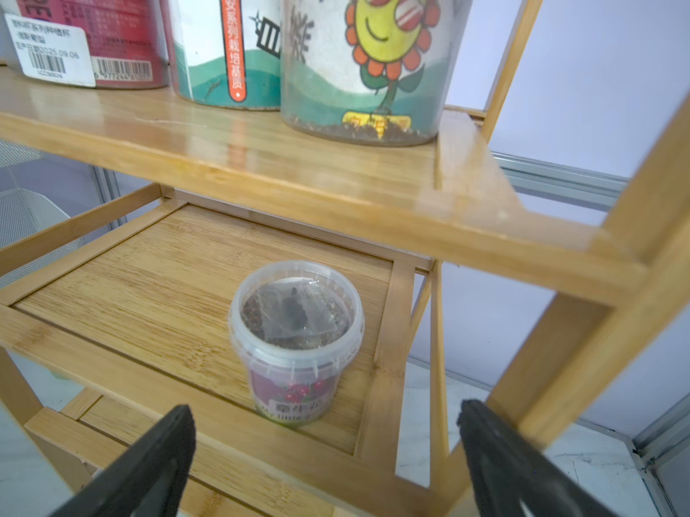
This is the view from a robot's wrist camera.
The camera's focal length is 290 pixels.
The top tier lies roughly 6.8 cm from the fingertips.
